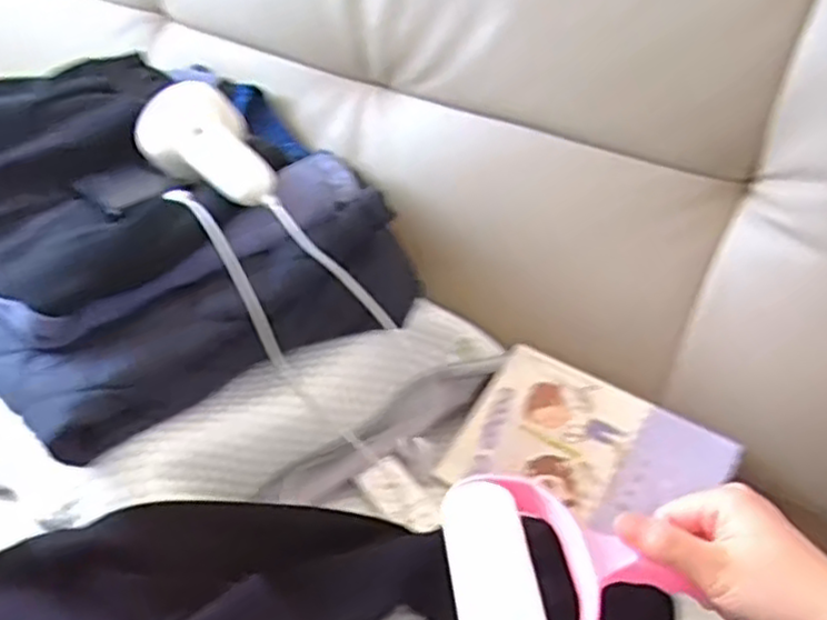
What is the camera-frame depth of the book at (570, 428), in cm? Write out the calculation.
Edges: (495, 373), (728, 480)
Physical size across the line of sight ≈ 20.6 cm
Size in pixels = √((728 - 495)² + (480 - 373)²) = 256 px
Focal length ≈ 770 px
Distance from the camera = focal length × physical size / size in pixels = 770 × 20.6 / 256 = 62.0 cm
